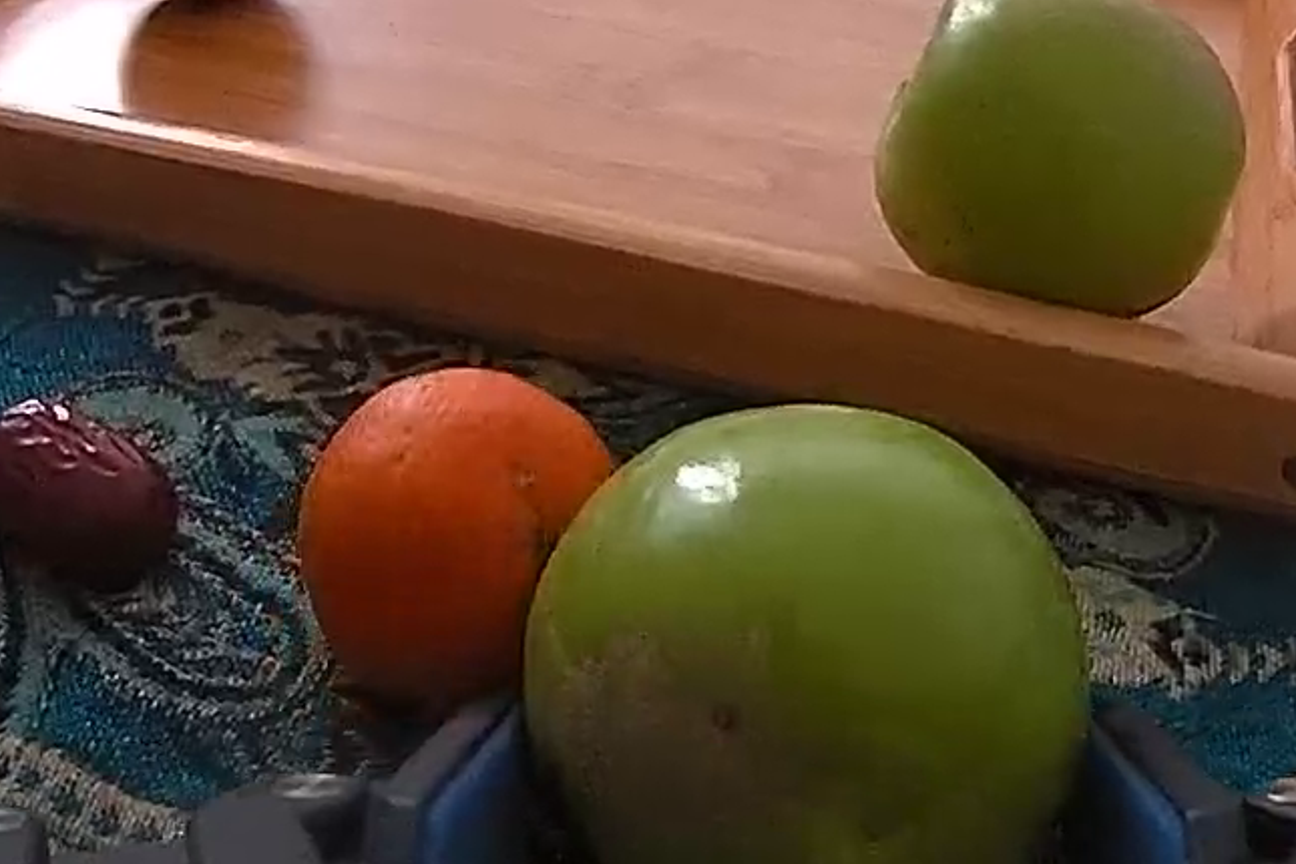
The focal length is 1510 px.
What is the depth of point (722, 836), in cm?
11.1
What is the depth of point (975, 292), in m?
0.216
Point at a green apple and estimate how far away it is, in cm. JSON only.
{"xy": [802, 682], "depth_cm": 10.9}
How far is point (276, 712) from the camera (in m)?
0.169
